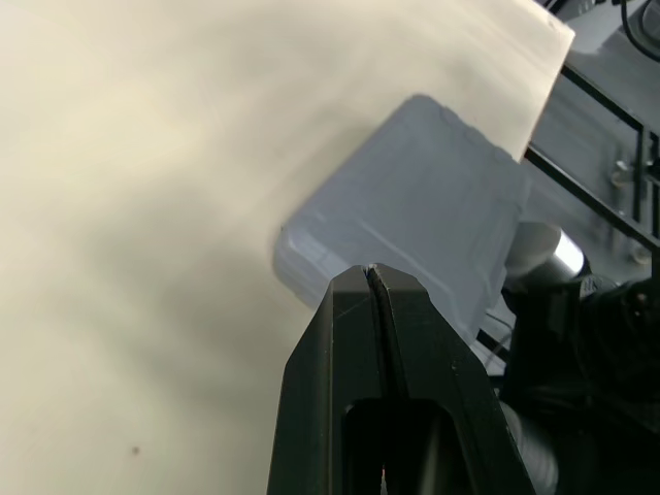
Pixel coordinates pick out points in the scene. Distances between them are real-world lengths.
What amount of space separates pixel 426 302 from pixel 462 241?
0.194m

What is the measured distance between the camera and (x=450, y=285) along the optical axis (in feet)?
0.761

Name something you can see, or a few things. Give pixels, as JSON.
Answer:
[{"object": "case", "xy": [413, 216]}]

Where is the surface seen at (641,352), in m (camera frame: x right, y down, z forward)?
(0.231, 0.082, 0.304)

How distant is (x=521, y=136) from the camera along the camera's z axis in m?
0.429

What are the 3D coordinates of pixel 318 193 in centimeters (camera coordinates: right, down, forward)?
(-0.9, -2.8, 22.9)

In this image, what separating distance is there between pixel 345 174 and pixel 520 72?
0.387 m

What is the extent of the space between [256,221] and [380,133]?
10.4 centimetres

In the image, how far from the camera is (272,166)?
0.260 m

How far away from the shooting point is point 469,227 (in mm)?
265

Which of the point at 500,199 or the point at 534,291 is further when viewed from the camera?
the point at 534,291

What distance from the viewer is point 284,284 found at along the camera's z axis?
8.76 inches

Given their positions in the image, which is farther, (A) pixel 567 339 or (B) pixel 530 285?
(B) pixel 530 285

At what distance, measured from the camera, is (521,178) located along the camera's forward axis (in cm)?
32.0

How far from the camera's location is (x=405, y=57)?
411 millimetres

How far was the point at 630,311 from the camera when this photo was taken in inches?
12.33

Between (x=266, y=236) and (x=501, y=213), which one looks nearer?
(x=266, y=236)

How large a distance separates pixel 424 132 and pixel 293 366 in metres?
0.260
